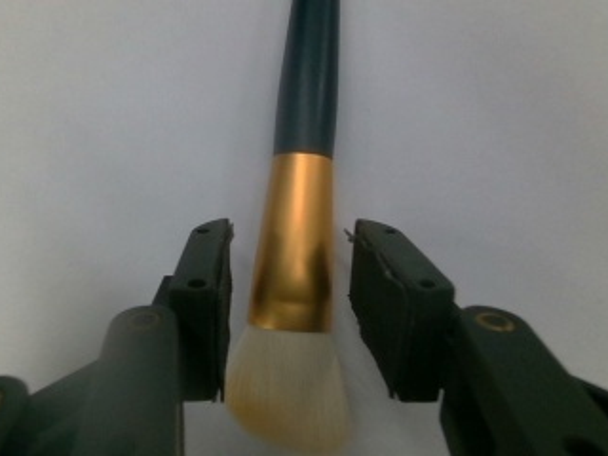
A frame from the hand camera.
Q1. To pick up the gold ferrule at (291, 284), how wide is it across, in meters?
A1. Probably around 0.019 m.

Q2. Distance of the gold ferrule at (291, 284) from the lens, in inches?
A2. Estimated at 4.2 in.

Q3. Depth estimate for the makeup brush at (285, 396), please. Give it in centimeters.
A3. The depth is 10.0 cm.

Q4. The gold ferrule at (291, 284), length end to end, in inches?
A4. Approximately 1.8 in.

